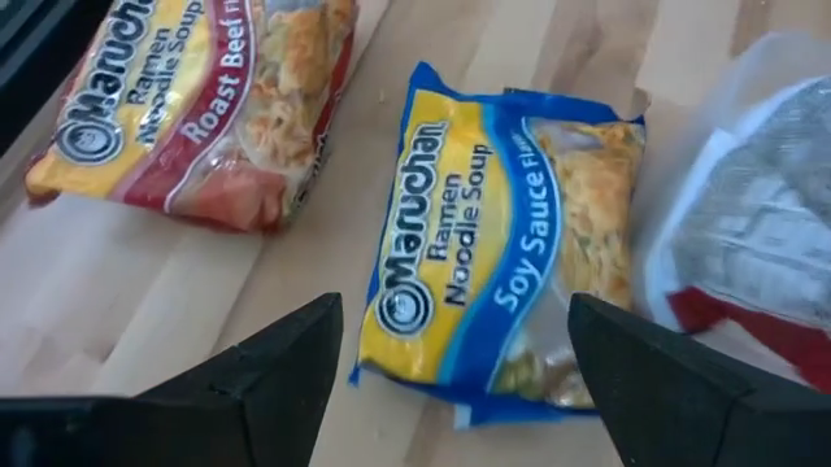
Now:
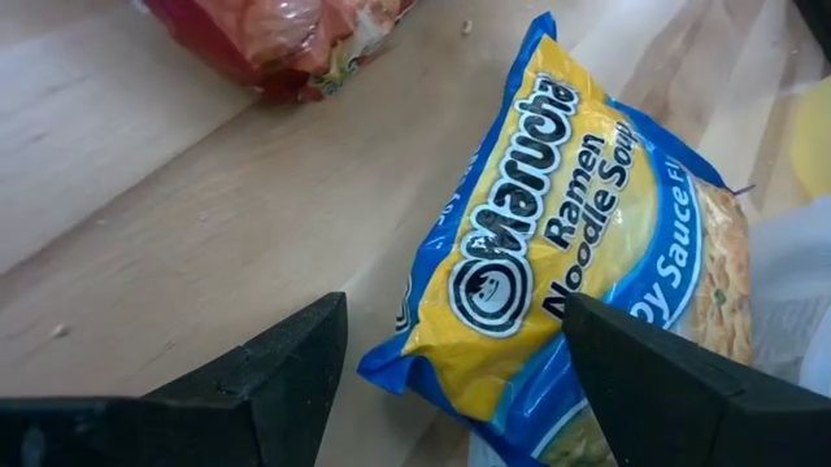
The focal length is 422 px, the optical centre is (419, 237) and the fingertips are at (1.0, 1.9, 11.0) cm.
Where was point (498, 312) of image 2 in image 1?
[413, 318]
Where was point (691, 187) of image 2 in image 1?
[548, 163]
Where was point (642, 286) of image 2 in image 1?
[513, 263]
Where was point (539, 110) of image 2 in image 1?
[413, 169]
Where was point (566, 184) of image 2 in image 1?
[438, 219]
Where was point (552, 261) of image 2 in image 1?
[438, 272]
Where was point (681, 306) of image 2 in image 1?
[548, 266]
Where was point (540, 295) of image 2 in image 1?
[439, 296]
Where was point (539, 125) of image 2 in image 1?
[414, 181]
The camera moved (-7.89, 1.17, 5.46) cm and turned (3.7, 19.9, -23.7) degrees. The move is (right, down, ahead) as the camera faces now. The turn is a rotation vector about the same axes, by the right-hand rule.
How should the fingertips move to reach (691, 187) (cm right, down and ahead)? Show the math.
Same point in image 1: (548, 163)
Lens distortion: small
Without the rotation = (548, 163) rotated by (-3.7, -19.9, 23.7) degrees = (413, 219)
Parallax in x = 413 − 691 = -278 px
Pixels from centre = 413 − 419 = -6 px
Depth = (focal length × move right − pixels from centre × move ahead) / parallax = (422 × (-7.89) − (-6) × 5.46) / (-278) = (-3329.58 − (-32.76)) / (-278) = -3296.82 / (-278) = 11.9 cm
Right of the camera = (x − centre x) × depth / focal length = (691 − 419) × 11.9 / 422 = 7.7 cm
Down from the camera = (y − centre y) × depth / focal length = (187 − 237) × 11.9 / 422 = -1.4 cm
Offset = (right, down, depth) − fingertips = (7.7, -1.4, 11.9) − (1.0, 1.9, 11.0) = (6.7, -3.3, 0.9) cm
If I closed now, would that point be between the fingertips? no
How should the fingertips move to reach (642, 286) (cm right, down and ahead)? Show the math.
Same point in image 1: (513, 263)
Lens distortion: small
Without the rotation = (513, 263) rotated by (-3.7, -19.9, 23.7) degrees = (345, 295)
Parallax in x = 345 − 642 = -297 px
Pixels from centre = 345 − 419 = -74 px
Depth = (focal length × move right − pixels from centre × move ahead) / parallax = (422 × (-7.89) − (-74) × 5.46) / (-297) = (-3329.58 − (-404.04)) / (-297) = -2925.54 / (-297) = 9.9 cm
Right of the camera = (x − centre x) × depth / focal length = (642 − 419) × 9.9 / 422 = 5.2 cm
Down from the camera = (y − centre y) × depth / focal length = (286 − 237) × 9.9 / 422 = 1.1 cm
Offset = (right, down, depth) − fingertips = (5.2, 1.1, 9.9) − (1.0, 1.9, 11.0) = (4.2, -0.8, -1.1) cm
If I closed now, would that point be between the fingertips? maybe
